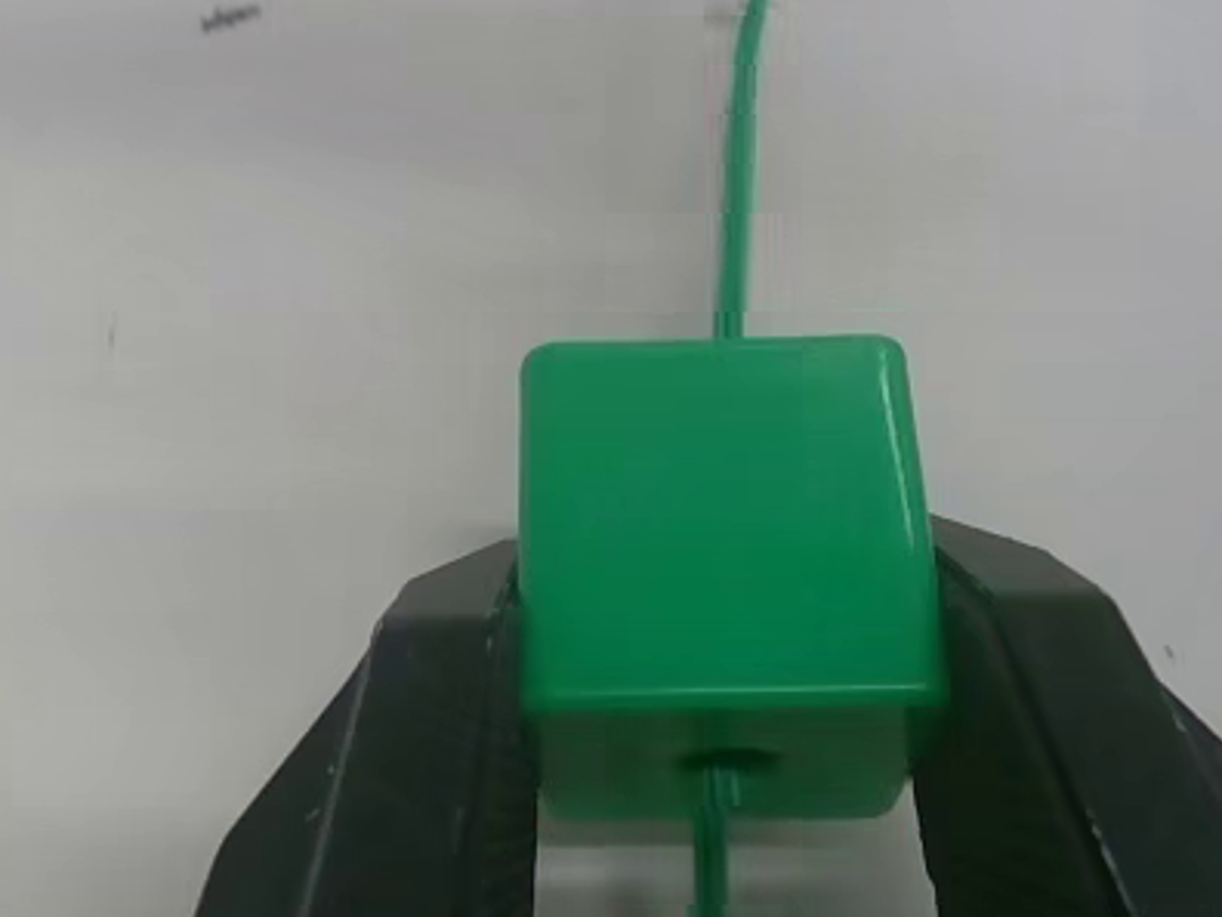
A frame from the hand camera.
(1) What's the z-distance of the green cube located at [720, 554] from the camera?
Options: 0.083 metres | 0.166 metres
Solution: 0.083 metres
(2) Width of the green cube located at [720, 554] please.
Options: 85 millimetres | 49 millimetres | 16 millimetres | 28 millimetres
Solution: 28 millimetres
